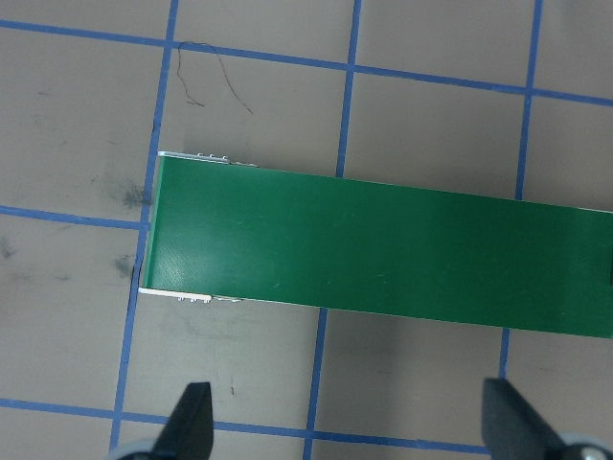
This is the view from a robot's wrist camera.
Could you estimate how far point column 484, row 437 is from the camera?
about 145 millimetres

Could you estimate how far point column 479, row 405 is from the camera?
about 574 millimetres

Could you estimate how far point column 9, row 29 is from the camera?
about 572 millimetres

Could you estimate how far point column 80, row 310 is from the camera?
about 557 millimetres

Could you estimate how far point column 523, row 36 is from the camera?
about 603 millimetres

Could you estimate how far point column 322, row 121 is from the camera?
about 585 millimetres

